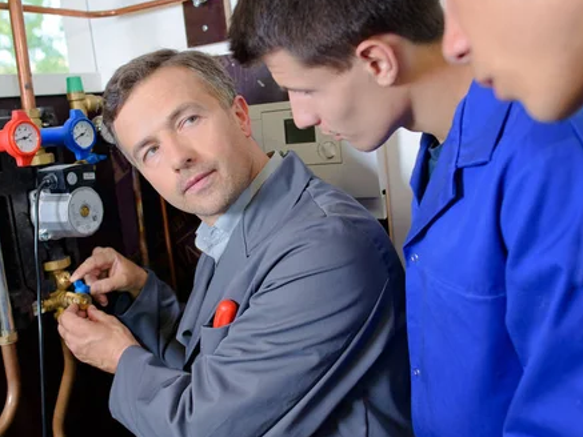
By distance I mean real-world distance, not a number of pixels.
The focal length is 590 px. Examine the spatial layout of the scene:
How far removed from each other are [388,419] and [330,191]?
389 mm

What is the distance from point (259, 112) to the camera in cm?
136

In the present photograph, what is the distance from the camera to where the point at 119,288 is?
122 cm

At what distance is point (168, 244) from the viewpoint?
4.86ft

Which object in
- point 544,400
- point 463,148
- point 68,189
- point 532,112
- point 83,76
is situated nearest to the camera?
point 532,112

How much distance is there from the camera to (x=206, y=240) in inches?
46.0

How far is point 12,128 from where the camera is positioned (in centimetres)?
95

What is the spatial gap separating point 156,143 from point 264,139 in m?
0.33

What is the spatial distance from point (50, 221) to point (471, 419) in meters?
0.78

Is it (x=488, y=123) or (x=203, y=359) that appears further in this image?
(x=203, y=359)

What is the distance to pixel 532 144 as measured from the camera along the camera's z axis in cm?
58

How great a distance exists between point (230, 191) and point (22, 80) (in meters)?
0.47

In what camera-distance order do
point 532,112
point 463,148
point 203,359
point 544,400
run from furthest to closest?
1. point 203,359
2. point 463,148
3. point 544,400
4. point 532,112

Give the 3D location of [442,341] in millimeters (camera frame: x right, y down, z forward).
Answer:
(182, 149, 700)

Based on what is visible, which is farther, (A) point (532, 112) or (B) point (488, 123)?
(B) point (488, 123)

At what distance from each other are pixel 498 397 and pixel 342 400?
28 centimetres

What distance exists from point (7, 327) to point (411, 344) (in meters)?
0.70

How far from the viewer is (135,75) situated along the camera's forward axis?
1.10m

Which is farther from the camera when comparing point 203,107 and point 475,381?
point 203,107

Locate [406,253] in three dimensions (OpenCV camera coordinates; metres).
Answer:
(0.16, 0.05, 0.79)

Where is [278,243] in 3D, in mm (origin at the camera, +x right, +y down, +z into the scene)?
(-21, 39, 919)

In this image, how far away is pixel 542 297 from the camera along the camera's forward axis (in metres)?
0.56

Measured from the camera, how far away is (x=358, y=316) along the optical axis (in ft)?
2.75
